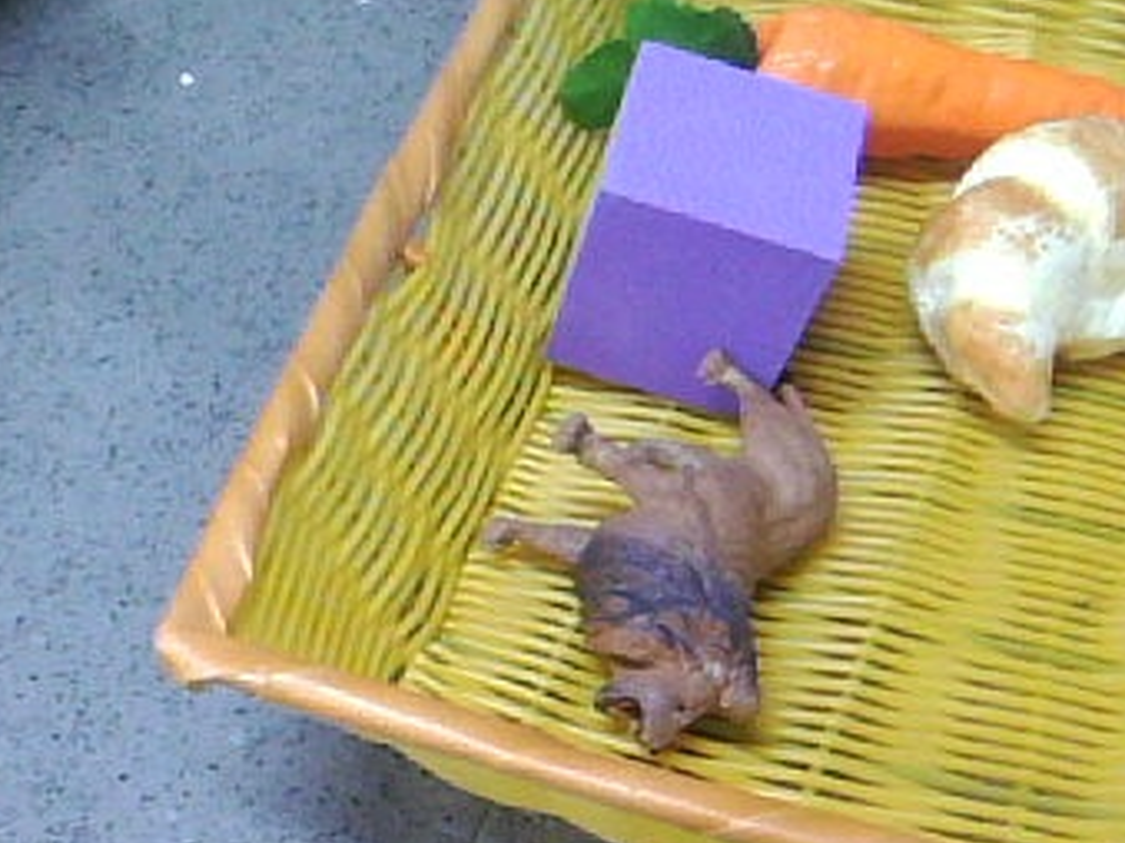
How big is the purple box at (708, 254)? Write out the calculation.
Real size ≈ 8.1 cm
Opposite edges: (665, 395), (764, 78)
Apparent size = sqrt((764 - 665)^2 + (395 - 78)^2) = 332 px
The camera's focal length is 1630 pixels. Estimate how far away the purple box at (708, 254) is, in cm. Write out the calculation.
Distance = focal length * real size / apparent size = 1630 * 8.1 / 332 = 39.8 cm
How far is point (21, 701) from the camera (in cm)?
39.3
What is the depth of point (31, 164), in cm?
51.2
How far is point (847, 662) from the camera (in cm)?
38.1
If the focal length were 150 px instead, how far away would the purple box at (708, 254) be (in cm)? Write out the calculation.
Distance = focal length * real size / apparent size = 150 * 8.1 / 332 = 3.7 cm
